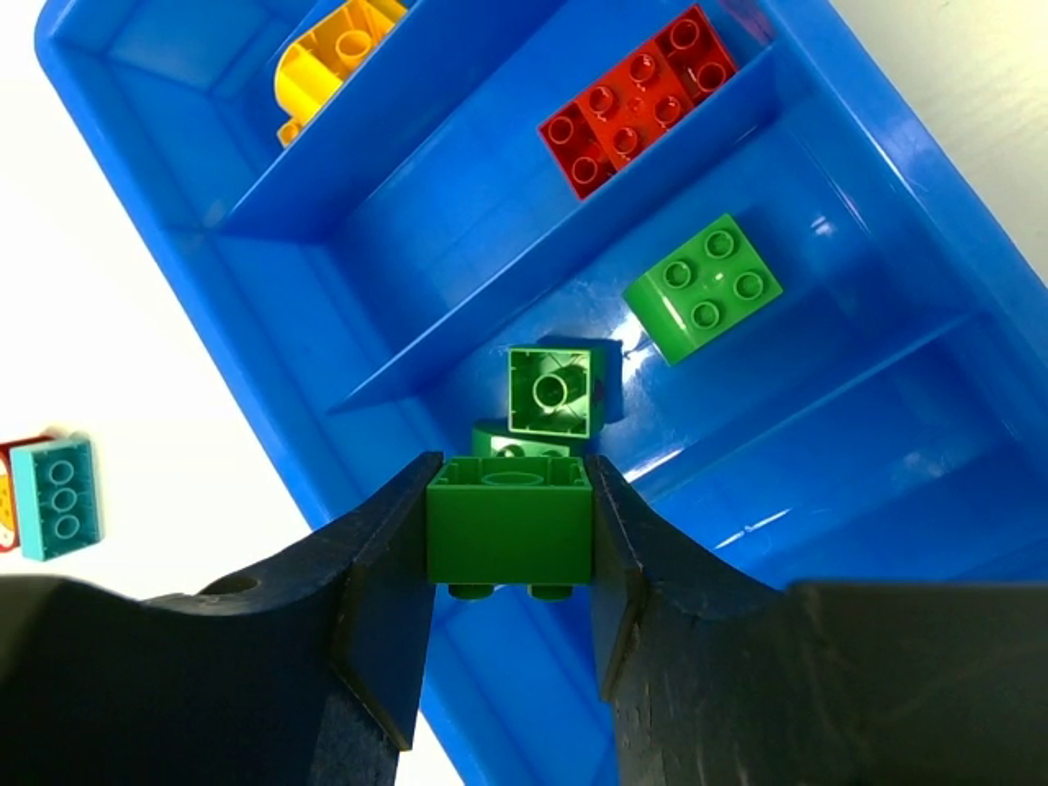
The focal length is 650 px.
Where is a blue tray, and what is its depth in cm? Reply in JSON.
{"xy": [357, 274], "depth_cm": 28.1}
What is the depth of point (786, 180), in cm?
21.2
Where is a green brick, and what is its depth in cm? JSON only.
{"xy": [714, 279], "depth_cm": 20.8}
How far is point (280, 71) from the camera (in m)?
0.232
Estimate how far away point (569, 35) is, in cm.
23.4
